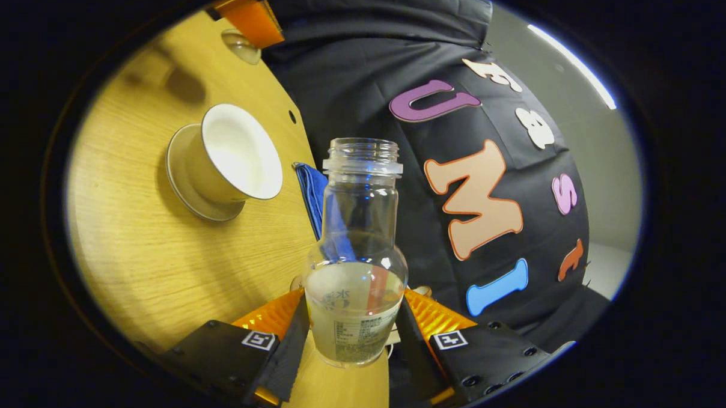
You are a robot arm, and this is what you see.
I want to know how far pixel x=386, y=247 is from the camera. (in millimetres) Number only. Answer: 99
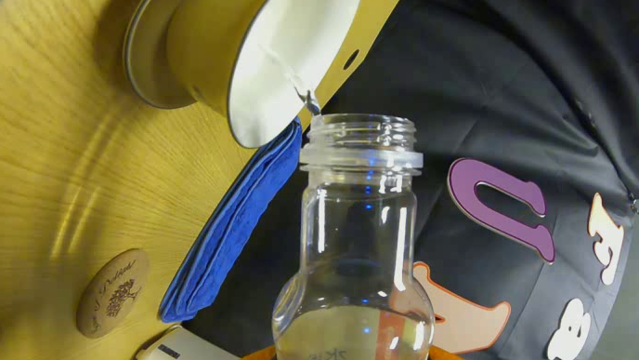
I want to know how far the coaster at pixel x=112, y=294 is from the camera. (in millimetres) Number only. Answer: 180
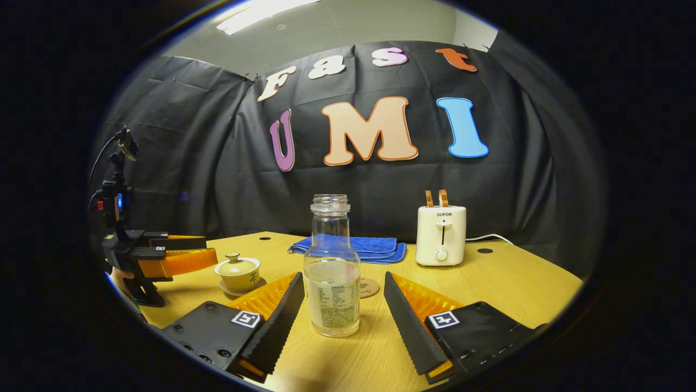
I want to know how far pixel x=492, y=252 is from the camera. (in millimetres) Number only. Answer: 363
